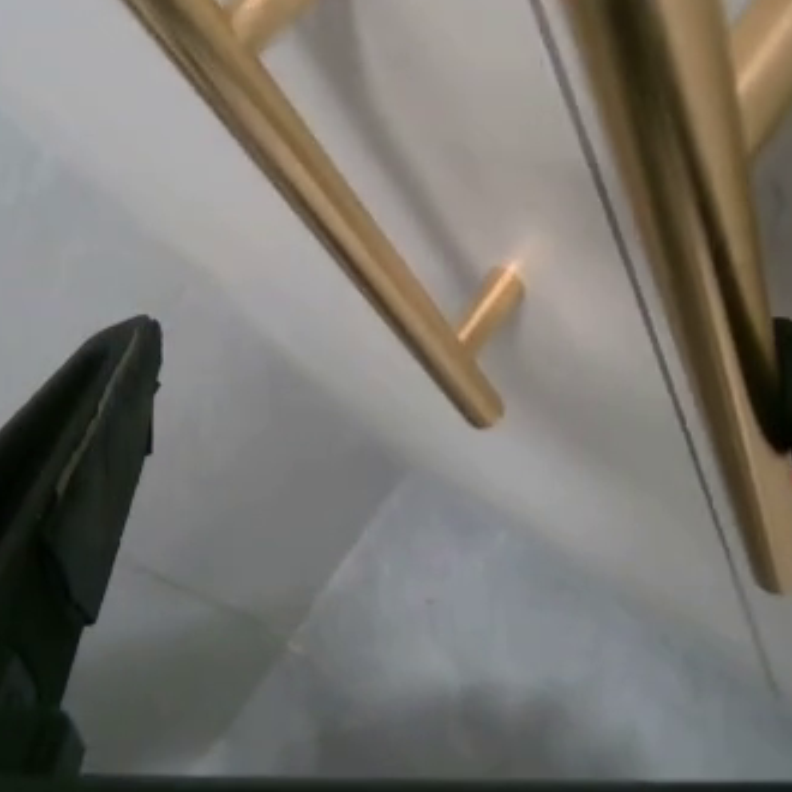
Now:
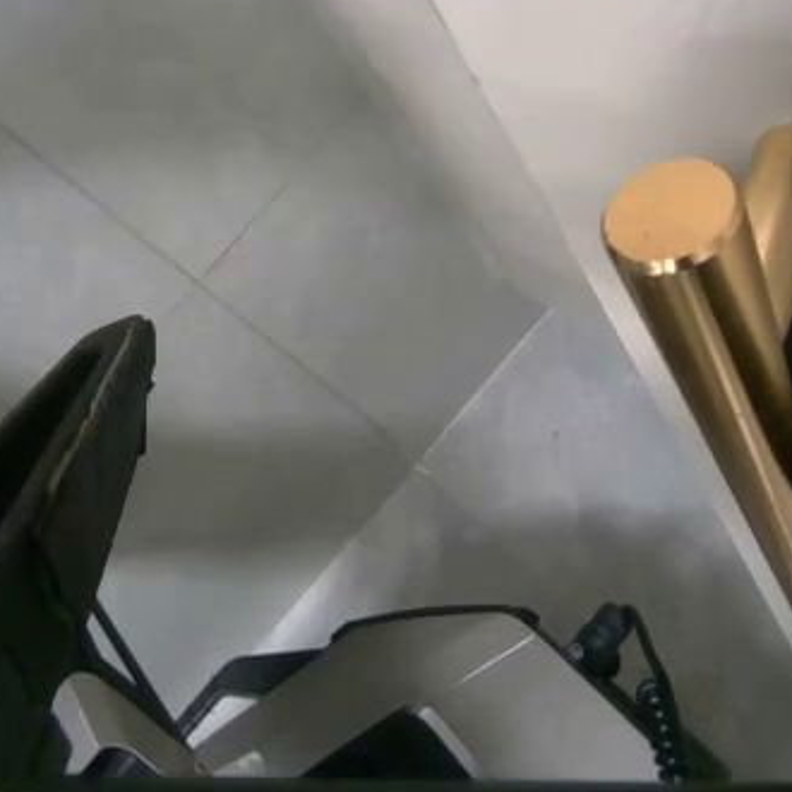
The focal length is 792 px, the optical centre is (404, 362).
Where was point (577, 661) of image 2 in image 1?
out of view
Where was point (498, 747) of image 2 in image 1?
out of view
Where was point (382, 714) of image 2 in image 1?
out of view
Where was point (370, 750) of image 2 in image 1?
out of view
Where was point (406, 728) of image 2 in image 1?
out of view
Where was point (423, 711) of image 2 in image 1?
out of view
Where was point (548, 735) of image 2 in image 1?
out of view
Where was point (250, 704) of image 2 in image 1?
out of view
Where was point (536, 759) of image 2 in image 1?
out of view
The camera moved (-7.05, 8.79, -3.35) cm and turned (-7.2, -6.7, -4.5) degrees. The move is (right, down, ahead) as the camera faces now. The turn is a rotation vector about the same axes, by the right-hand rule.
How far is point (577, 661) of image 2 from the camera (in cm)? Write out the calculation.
In image 1: out of view, so can't triangulate
Estimated depth: about 78.0 cm
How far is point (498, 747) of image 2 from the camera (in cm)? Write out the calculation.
In image 1: out of view, so can't triangulate
Estimated depth: about 76.7 cm
